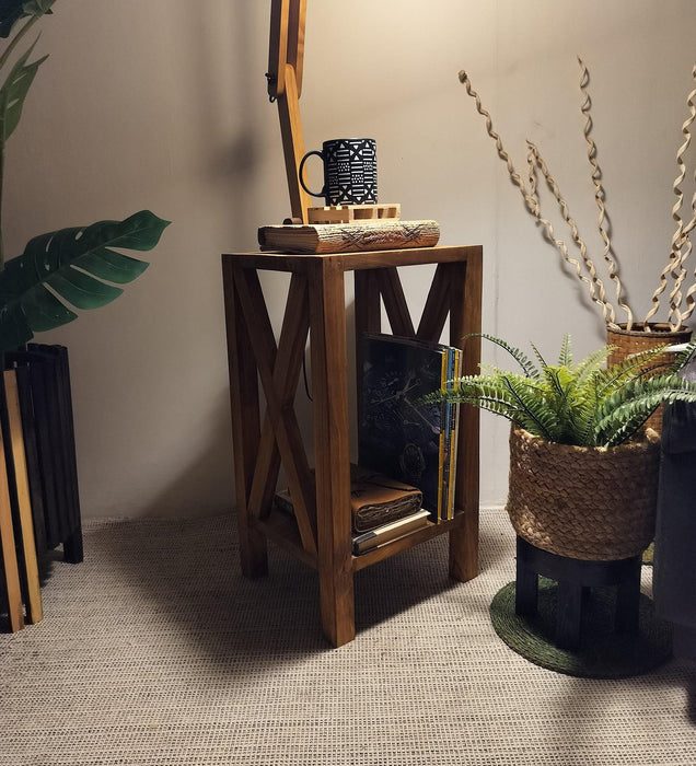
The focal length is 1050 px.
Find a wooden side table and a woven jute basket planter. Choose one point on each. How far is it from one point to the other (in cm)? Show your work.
Wooden side table: pixel (331, 407), depth ≈ 143.4 cm
Woven jute basket planter: pixel (583, 496), depth ≈ 141.1 cm
Offset across the image ≈ 36.2 cm
Depth offset = 143.4 - 141.1 = 2.3 cm
Distance = √(offset across the image² + depth offset²) = √(36.2² + 2.3²) = 36.3 cm
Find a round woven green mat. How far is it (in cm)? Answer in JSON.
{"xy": [593, 635], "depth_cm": 149.8}
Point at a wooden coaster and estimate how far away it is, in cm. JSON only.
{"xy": [355, 213], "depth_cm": 149.9}
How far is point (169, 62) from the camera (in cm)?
174.0
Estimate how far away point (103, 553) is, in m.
1.793
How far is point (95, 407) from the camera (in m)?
1.874
